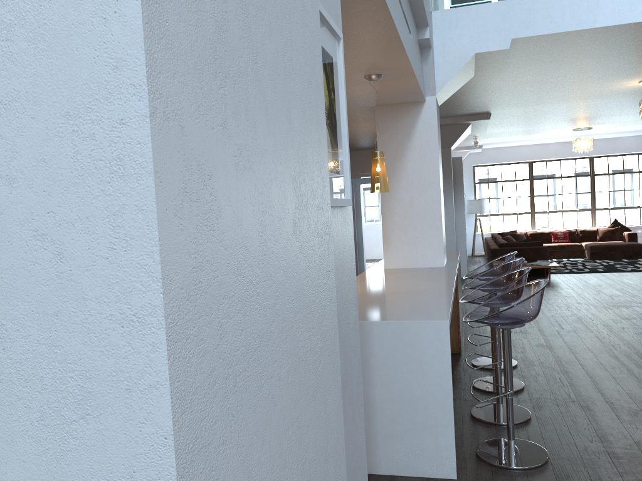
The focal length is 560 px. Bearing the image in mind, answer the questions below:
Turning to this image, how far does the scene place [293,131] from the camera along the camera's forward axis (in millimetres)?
824

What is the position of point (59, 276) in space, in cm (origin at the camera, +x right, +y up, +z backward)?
(-23, -3, -48)

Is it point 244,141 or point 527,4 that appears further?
point 527,4

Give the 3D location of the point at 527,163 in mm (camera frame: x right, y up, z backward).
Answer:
(5802, 2157, -15615)

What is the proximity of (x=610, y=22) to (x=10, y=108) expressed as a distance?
5.66 m

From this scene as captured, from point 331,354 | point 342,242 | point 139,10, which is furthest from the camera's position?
point 342,242

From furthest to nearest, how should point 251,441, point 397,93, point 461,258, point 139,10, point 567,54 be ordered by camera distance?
1. point 461,258
2. point 567,54
3. point 397,93
4. point 251,441
5. point 139,10

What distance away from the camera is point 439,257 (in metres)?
5.51

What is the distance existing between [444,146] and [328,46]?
9.34 m

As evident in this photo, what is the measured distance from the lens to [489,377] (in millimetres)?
4636

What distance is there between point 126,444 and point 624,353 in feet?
18.4

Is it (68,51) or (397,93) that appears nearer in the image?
(68,51)

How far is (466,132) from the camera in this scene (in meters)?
10.4

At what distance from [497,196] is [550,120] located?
17.1 feet

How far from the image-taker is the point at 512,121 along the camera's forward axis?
10658 millimetres

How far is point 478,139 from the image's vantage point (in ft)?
43.4

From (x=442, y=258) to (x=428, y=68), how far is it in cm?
183

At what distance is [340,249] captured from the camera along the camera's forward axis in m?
1.53

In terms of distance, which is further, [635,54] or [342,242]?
[635,54]

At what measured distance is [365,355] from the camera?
306 cm

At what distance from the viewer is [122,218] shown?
1.51 feet

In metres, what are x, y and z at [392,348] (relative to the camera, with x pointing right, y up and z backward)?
(0.39, -0.59, -3.02)

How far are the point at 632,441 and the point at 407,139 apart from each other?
3.27 metres
